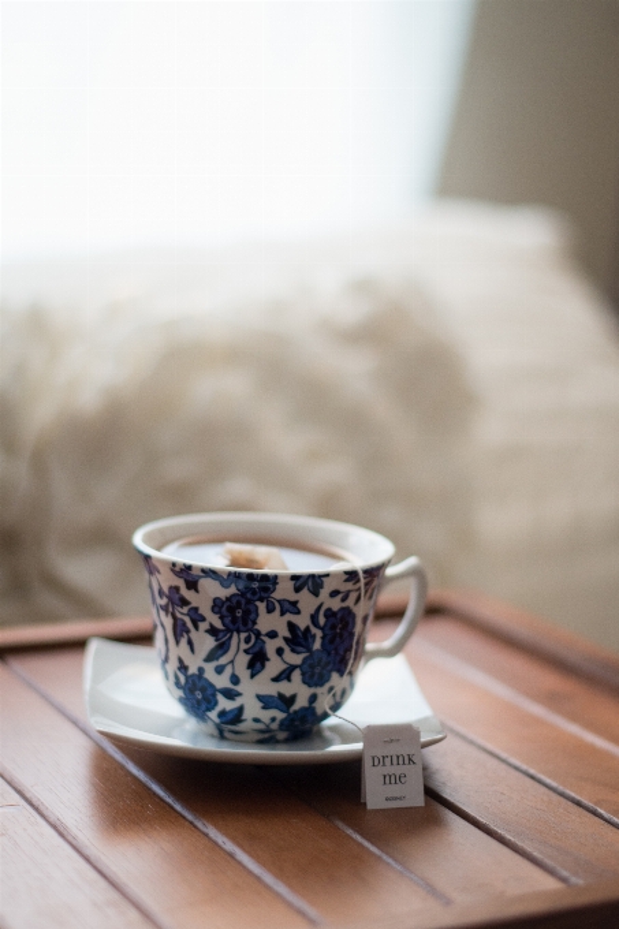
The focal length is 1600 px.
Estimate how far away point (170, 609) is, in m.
0.567
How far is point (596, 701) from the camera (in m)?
0.663
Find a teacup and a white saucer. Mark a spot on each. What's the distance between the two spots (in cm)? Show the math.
Teacup: at (269, 616), depth ≈ 55.1 cm
White saucer: at (176, 734), depth ≈ 57.3 cm
Offset across the image ≈ 5.5 cm
Depth offset = 57.3 - 55.1 = 2.2 cm
Total distance = √(offset across the image² + depth offset²) = √(5.5² + 2.2²) = 5.9 cm
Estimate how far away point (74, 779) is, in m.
0.554
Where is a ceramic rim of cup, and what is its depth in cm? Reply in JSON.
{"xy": [268, 525], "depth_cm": 62.3}
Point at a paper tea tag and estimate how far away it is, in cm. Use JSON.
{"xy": [391, 767], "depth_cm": 55.0}
